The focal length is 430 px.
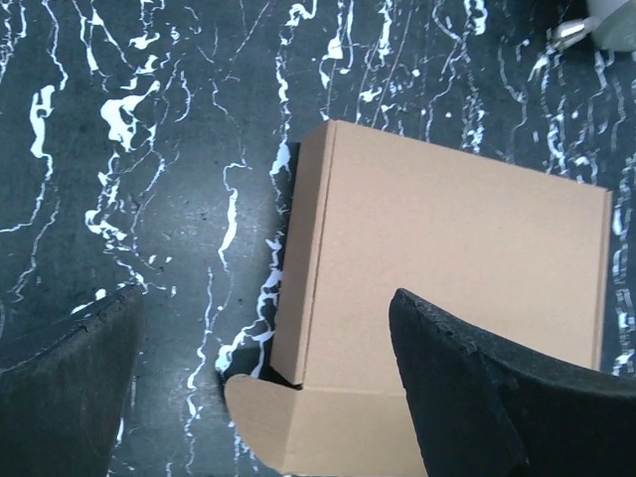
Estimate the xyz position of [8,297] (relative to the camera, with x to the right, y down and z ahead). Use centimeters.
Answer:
(-20.9, 4.0, 26.7)

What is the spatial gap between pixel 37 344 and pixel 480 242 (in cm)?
30.8

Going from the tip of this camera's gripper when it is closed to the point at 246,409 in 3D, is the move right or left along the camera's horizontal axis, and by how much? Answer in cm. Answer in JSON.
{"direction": "left", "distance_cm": 3.2}

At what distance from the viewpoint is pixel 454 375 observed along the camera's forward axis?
10.0cm

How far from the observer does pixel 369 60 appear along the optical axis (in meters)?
0.38

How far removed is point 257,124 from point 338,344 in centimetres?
18.0

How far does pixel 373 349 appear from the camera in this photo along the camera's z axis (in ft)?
0.97

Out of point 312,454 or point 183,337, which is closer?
point 312,454

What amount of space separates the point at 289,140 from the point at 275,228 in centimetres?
7.3

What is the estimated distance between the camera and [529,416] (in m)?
0.07

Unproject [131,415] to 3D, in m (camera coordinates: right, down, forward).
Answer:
(-0.133, 0.127, 0.291)

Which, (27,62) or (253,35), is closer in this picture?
(27,62)

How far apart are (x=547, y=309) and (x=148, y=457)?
0.32 metres

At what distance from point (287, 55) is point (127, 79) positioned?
12.9 centimetres

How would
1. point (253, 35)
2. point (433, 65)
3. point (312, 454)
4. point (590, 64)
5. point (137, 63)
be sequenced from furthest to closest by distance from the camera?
1. point (590, 64)
2. point (433, 65)
3. point (253, 35)
4. point (137, 63)
5. point (312, 454)

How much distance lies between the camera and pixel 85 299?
0.28 m

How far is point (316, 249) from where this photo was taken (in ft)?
0.94

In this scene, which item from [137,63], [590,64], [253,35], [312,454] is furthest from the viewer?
[590,64]

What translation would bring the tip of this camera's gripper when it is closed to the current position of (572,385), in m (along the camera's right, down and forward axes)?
(0.058, 0.004, -0.078)

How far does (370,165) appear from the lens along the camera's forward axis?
0.996ft

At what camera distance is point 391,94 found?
0.39 m

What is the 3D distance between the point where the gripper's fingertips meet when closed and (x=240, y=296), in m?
0.18

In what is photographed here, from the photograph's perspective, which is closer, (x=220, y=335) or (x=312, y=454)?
(x=312, y=454)

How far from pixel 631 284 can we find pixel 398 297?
451 mm

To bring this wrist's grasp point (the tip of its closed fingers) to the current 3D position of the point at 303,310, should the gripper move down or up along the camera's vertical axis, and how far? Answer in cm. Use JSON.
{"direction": "down", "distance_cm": 2.8}

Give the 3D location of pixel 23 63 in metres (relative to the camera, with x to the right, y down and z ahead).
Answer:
(-0.206, -0.123, 0.279)

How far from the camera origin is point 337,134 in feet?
0.97
